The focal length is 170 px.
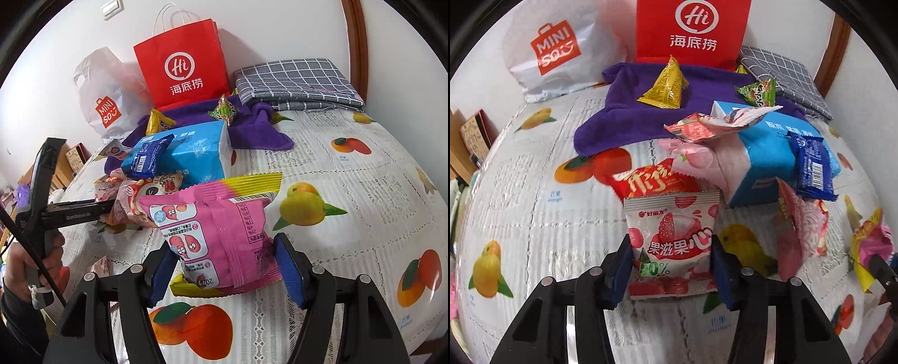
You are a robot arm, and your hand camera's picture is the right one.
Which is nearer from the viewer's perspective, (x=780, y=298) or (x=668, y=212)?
(x=780, y=298)

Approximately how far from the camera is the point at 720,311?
0.325 ft

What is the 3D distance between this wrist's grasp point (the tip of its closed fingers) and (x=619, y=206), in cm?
5.0

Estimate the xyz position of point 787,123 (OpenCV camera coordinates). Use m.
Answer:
(0.123, -0.075, 0.140)

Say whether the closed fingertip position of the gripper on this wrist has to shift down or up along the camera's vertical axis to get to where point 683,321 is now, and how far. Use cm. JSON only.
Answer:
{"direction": "down", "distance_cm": 5.2}

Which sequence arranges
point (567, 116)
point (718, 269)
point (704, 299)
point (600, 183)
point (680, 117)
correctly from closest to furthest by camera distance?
point (718, 269) < point (704, 299) < point (600, 183) < point (680, 117) < point (567, 116)

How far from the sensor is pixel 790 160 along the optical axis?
11.2 centimetres

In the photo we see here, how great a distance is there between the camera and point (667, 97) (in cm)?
21.1

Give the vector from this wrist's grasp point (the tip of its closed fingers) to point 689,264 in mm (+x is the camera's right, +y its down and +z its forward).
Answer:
(11, 7, -33)

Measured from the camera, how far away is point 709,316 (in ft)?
0.318

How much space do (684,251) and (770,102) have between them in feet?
0.951

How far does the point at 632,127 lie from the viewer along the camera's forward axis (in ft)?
0.560

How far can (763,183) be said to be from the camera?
126 mm

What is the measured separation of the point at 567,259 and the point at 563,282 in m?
0.051

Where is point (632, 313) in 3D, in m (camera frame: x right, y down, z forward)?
(-0.027, 0.082, 0.096)

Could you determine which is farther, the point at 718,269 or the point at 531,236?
the point at 531,236

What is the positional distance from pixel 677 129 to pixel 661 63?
22.8 centimetres

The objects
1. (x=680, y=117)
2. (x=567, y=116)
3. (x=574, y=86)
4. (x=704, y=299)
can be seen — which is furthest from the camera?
(x=574, y=86)

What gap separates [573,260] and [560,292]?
2.18 inches

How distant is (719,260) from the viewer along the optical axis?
3.38 inches

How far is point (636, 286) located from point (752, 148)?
125 mm

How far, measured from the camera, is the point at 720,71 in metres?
0.292

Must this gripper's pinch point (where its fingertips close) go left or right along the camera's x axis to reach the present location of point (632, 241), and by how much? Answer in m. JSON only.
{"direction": "left", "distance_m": 0.023}

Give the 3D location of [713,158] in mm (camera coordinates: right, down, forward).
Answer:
(35, -29, 137)

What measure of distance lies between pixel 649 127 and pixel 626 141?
30 millimetres

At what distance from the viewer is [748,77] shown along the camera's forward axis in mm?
296

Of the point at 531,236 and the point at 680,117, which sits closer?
the point at 531,236
